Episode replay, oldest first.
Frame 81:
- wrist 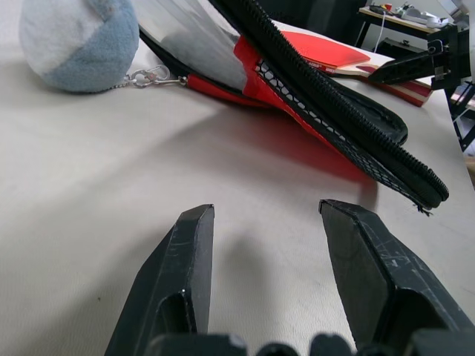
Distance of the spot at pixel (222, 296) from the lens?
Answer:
0.111 metres
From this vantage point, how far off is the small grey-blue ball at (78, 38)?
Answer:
0.165 metres
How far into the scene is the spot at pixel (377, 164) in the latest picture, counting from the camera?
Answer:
0.123 metres
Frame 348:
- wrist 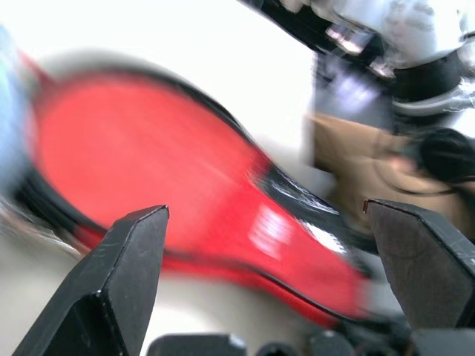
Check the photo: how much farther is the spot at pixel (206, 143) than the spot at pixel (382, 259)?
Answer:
0.146 metres
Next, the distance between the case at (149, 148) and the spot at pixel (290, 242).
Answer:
0.122 metres
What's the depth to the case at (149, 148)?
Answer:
0.210 metres
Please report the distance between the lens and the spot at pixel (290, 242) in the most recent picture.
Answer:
0.208 metres
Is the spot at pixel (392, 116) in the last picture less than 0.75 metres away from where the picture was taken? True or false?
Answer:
true
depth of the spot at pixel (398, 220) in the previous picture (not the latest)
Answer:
0.174 metres
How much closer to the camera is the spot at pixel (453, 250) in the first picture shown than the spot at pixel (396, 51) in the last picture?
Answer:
0.119 metres
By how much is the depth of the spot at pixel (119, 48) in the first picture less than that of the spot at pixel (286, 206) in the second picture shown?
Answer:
0.046 metres
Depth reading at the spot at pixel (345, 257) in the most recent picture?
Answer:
0.225 metres
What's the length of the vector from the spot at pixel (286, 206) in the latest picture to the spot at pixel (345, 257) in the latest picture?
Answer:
0.060 metres
